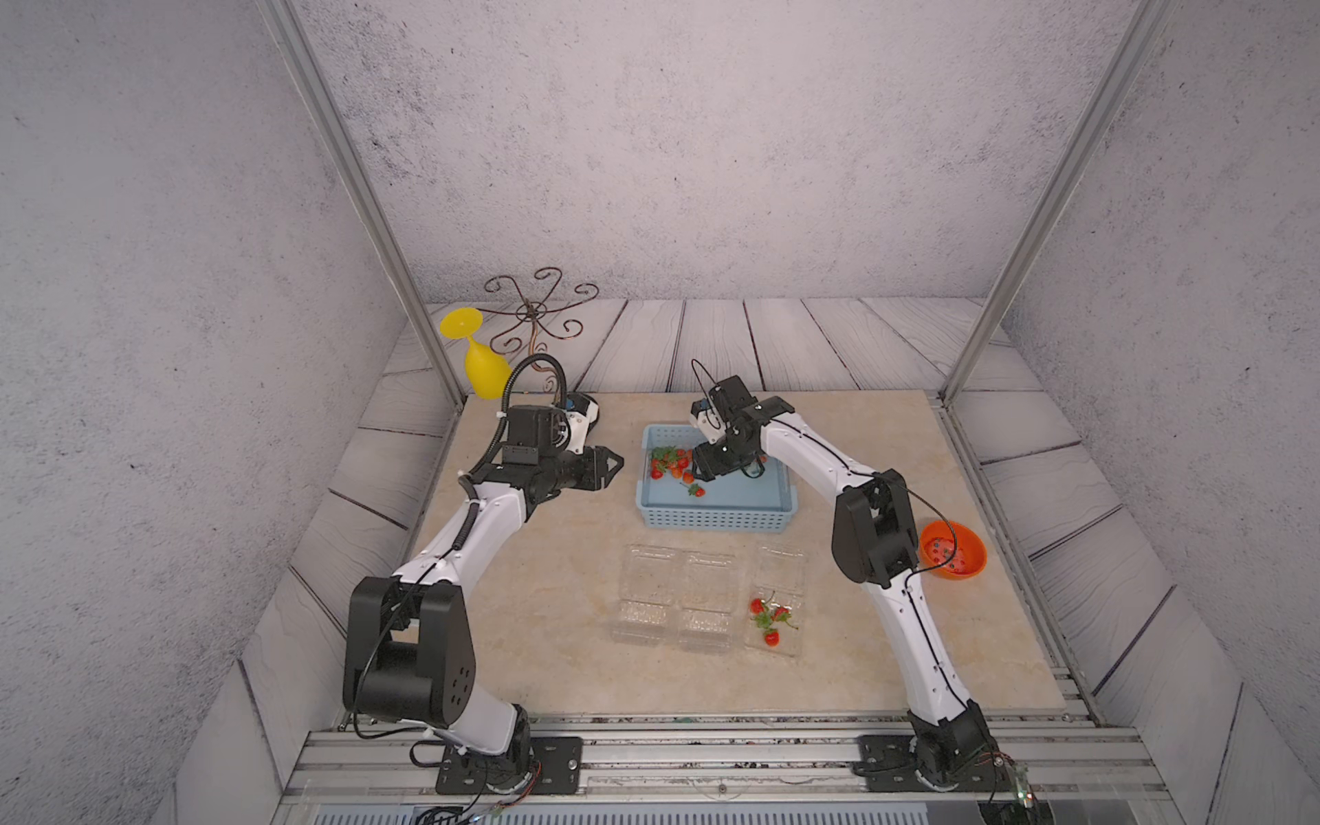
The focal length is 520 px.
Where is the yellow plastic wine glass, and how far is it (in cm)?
(482, 366), 95.4 cm
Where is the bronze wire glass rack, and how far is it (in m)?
(534, 313), 0.939 m
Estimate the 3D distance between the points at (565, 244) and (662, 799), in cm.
93.1
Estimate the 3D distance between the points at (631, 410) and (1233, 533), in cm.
99.8
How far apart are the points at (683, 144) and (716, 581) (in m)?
0.750
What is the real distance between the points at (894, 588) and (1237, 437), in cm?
44.6
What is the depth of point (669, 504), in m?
1.064
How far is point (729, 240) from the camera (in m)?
0.987
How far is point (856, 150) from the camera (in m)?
0.866
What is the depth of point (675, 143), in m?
0.855
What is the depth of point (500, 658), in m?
0.851
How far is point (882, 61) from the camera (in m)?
0.768
